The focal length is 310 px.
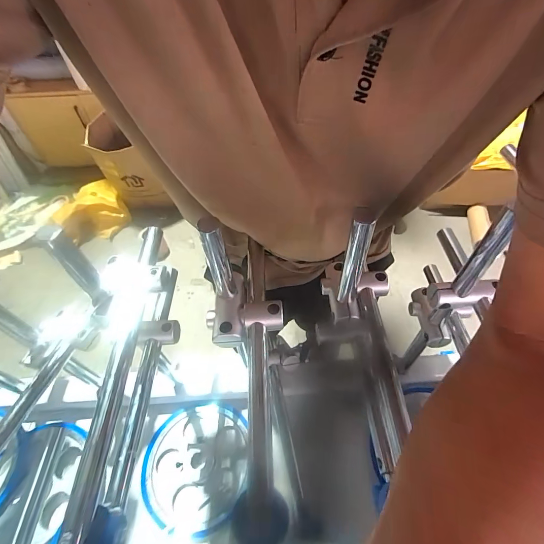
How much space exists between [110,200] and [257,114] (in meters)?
1.763

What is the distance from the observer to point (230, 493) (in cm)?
54.4

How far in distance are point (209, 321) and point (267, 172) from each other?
0.608ft

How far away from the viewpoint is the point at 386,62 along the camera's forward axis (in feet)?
0.466

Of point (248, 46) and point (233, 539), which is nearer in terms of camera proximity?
point (248, 46)

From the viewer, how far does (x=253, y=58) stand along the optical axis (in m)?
0.167

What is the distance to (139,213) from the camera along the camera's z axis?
1.783m

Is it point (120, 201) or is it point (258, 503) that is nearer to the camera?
point (258, 503)

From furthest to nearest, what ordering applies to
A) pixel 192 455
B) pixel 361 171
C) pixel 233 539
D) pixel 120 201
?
pixel 120 201 > pixel 192 455 > pixel 233 539 > pixel 361 171

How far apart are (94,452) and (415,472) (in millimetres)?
258

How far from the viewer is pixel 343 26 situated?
0.129 m

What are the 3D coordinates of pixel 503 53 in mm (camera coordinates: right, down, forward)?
(96, -92, 124)

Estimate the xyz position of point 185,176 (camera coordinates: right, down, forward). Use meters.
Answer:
(-0.068, -0.077, 0.247)

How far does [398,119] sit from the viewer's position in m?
0.166

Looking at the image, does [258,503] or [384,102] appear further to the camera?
[258,503]

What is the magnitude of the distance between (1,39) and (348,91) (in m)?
0.155

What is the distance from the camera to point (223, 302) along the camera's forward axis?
0.360 m

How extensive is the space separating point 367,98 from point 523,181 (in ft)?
0.285

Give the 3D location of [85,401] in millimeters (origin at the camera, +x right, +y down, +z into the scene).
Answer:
(-364, 249, 639)

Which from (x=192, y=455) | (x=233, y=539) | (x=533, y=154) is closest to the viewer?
(x=533, y=154)

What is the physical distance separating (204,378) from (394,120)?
54.9 cm

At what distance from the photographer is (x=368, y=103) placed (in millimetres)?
162

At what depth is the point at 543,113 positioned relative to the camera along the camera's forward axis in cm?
13.8
